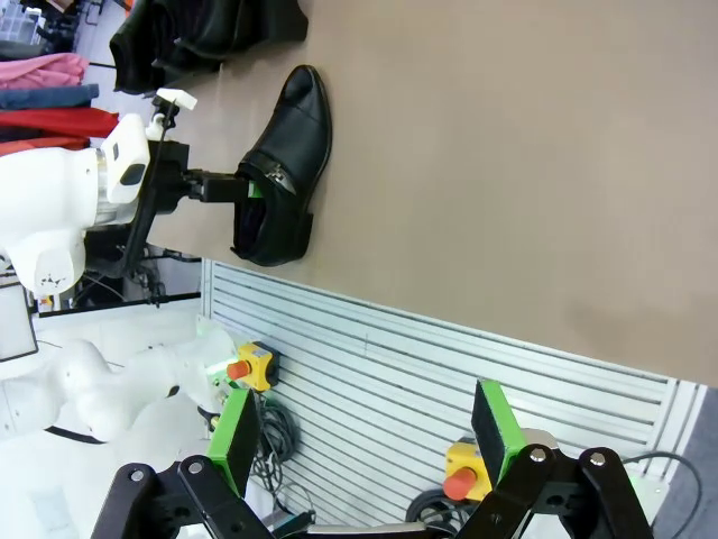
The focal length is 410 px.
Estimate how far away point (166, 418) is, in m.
1.141
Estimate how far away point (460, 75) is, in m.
0.397
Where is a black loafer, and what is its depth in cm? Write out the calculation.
Location: (285, 163)
Opposite edges: (246, 156), (320, 174)
Size in the image = sqrt((320 - 246)^2 + (174 - 156)^2) = 76 px
Physical size: about 9.8 cm
Distance from the camera = focal length * physical size / size in the image = 410 * 9.8 / 76 = 52.9 cm
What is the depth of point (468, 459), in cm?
52.5
